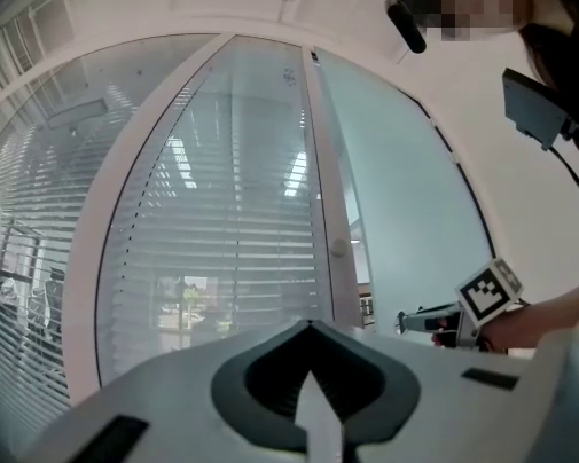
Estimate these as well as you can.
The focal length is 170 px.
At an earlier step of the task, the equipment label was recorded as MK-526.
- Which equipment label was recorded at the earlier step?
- The label was MK-526.
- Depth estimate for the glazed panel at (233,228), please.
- ~30.1 cm
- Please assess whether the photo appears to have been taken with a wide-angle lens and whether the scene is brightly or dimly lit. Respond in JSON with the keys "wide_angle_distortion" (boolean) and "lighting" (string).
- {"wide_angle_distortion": true, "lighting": "bright"}
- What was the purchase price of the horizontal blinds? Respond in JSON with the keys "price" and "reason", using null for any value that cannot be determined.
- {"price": null, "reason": "The price of the blinds cannot be determined from the photo."}
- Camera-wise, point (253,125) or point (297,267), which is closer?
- Point (297,267)
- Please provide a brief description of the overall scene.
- The photo shows an indoor space viewed upwards through a wide-angle lens, with tall glazed panels in pale frames and horizontal blinds. To the right are a pale blue-green panel, a white wall, and a cube bearing a black-and-white square marker beside a mechanical device. A pale, blurred structure with a dark central area occupies the foreground.
